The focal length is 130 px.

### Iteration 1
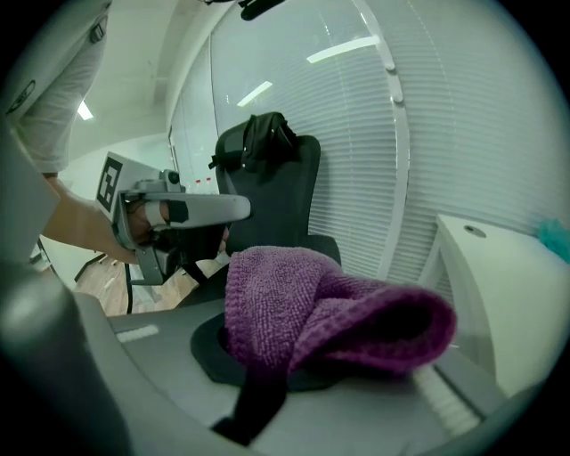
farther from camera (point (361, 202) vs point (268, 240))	point (268, 240)
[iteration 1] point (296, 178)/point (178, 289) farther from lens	point (178, 289)
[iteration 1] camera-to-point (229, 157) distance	22 in

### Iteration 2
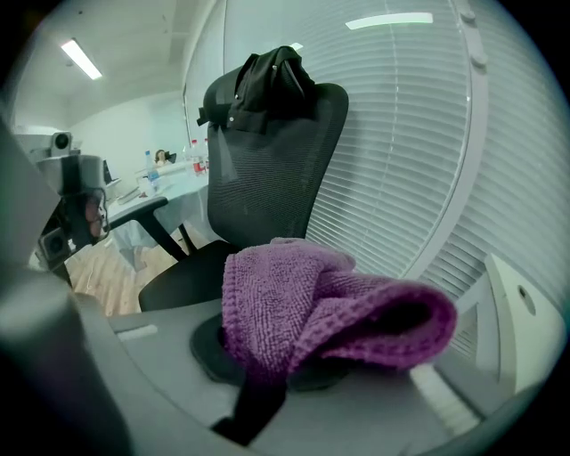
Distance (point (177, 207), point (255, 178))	15 in
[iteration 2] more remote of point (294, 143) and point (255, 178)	point (255, 178)
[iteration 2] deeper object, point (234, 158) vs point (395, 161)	point (234, 158)

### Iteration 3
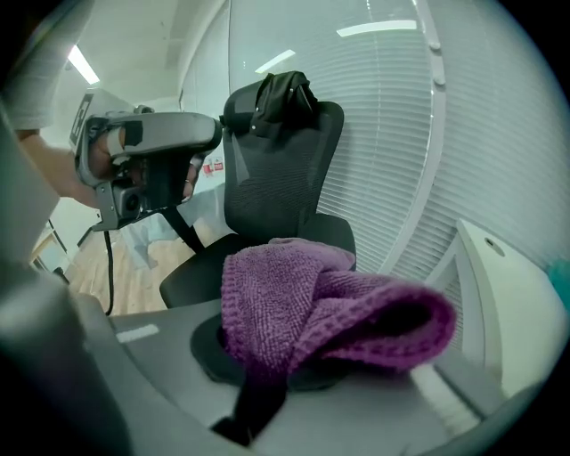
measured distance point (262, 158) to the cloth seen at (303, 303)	21 in
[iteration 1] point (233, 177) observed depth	24 in
